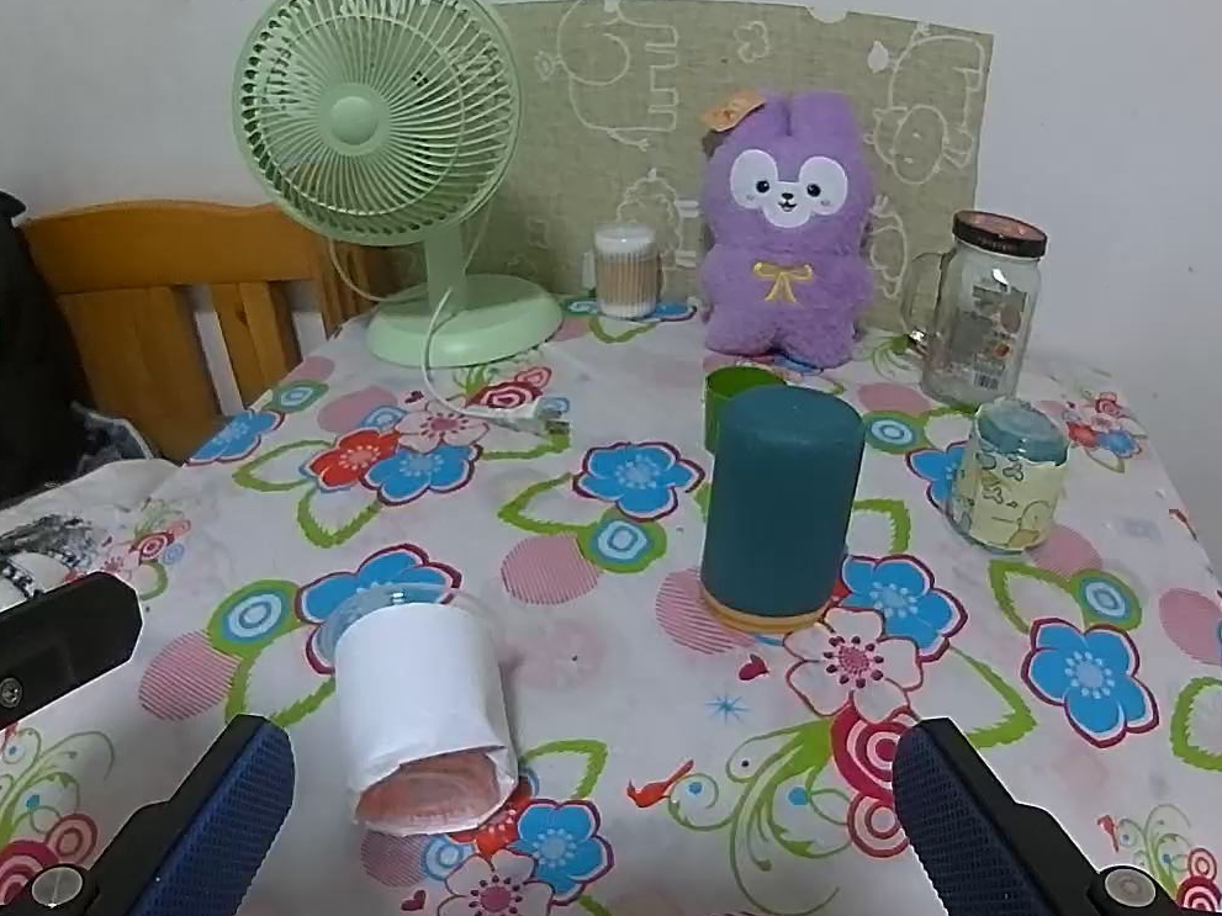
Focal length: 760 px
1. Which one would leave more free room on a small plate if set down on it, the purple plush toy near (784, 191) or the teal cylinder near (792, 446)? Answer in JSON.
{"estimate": "the teal cylinder"}
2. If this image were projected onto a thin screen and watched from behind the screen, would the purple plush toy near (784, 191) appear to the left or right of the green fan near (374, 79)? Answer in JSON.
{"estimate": "left"}
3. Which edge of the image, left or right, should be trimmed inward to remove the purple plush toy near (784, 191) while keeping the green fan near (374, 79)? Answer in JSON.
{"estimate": "right"}
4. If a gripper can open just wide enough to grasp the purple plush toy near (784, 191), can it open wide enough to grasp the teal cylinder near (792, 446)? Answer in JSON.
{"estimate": "yes"}
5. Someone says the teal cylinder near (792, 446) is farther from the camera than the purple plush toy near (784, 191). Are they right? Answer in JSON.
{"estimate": "no"}
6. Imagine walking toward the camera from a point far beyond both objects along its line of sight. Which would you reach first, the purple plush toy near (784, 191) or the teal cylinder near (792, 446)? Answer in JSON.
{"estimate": "the purple plush toy"}
